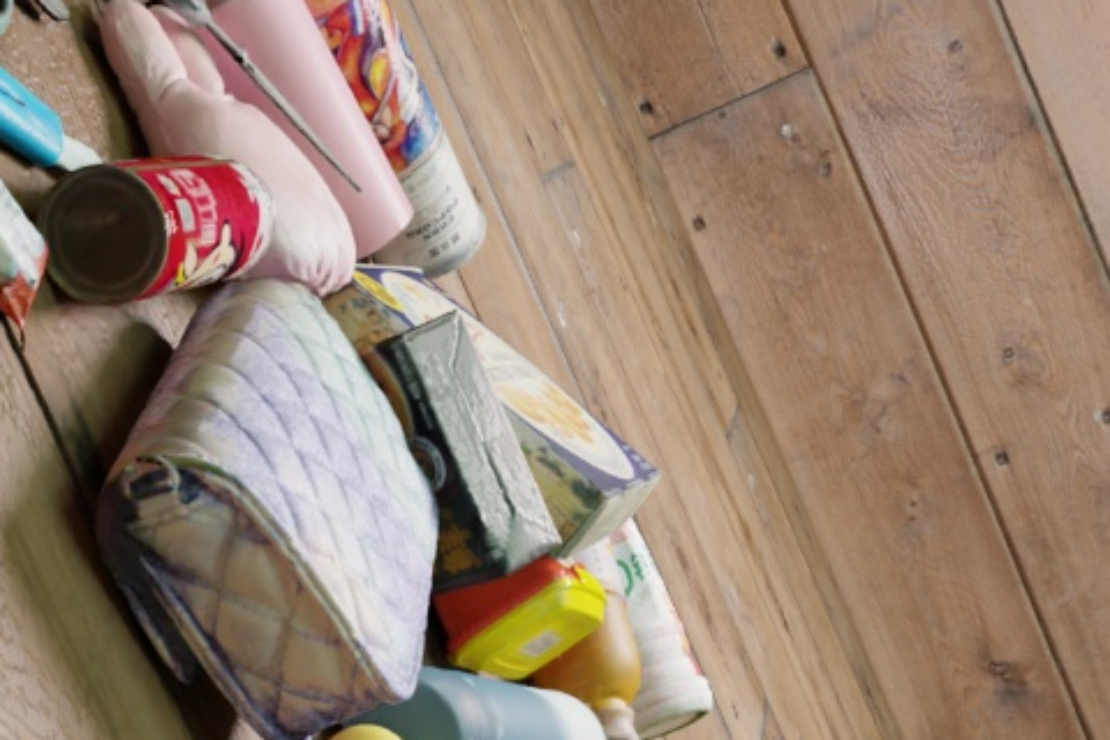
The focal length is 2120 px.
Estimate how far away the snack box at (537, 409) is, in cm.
108.7
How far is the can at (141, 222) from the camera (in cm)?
84.1
